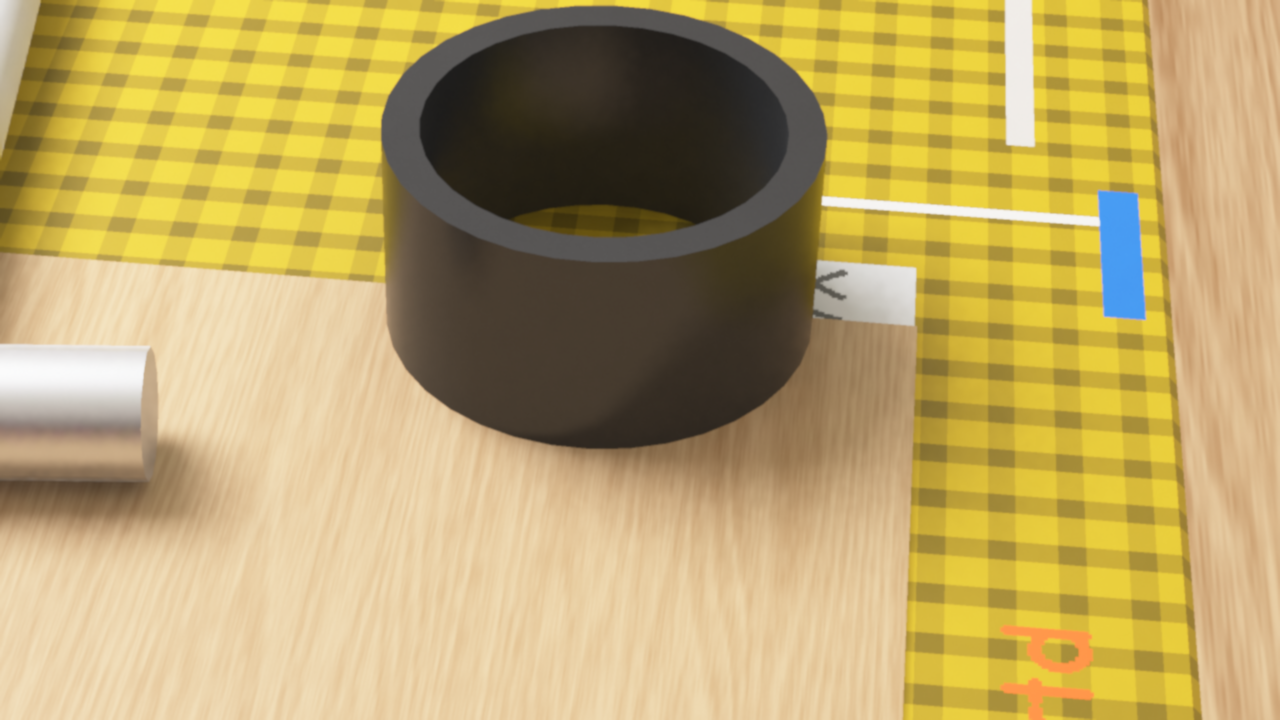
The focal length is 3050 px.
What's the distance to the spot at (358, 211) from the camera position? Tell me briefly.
Somewhere near 68.4 centimetres.

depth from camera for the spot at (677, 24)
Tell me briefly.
Around 65.7 centimetres.

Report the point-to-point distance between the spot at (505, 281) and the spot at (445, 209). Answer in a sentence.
They're about 1.9 centimetres apart.

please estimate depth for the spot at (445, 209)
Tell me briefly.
Depth: 60.3 centimetres.

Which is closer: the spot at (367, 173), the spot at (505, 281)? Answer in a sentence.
The closer one is the spot at (505, 281).

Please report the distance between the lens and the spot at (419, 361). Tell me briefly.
63.2 centimetres.

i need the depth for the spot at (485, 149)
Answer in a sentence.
It's about 66.5 centimetres away.

